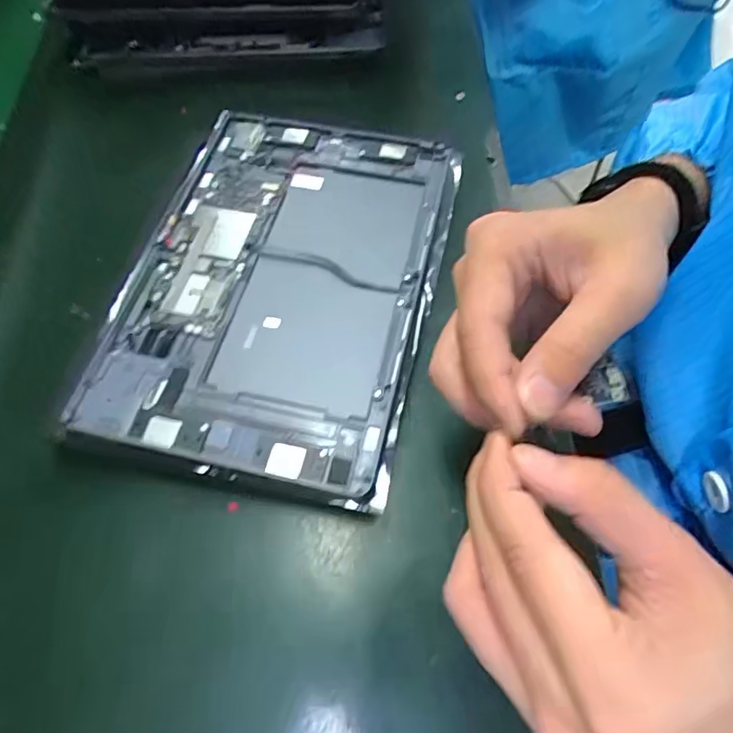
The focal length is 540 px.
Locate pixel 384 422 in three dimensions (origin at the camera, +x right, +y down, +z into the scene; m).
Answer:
(0.010, 0.030, 0.287)

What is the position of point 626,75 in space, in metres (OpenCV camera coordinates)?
(0.329, -0.368, 0.689)

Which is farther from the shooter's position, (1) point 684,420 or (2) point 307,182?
(2) point 307,182

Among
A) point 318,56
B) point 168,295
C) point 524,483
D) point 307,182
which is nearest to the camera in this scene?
point 524,483

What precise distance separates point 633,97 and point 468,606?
776mm

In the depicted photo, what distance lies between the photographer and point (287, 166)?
375 millimetres

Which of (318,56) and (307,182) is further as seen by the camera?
(318,56)

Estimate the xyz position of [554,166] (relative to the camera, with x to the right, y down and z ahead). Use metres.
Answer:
(0.281, -0.298, 0.814)

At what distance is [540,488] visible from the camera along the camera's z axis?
18.0 centimetres

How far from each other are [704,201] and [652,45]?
54.6 centimetres

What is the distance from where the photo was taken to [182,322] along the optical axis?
314 mm

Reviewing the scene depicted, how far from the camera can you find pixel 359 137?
381 mm

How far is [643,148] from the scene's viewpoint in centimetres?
31.3

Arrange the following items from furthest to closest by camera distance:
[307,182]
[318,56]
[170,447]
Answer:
1. [318,56]
2. [307,182]
3. [170,447]

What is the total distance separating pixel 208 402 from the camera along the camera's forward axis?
0.292 m

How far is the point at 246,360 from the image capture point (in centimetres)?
30.5

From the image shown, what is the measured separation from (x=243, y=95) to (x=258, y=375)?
0.937 feet

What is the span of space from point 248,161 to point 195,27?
0.447ft

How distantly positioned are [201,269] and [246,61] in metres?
0.212

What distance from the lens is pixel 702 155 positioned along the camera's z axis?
0.275m

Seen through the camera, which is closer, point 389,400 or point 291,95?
point 389,400

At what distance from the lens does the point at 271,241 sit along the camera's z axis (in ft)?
1.126

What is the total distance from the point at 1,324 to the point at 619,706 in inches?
14.33
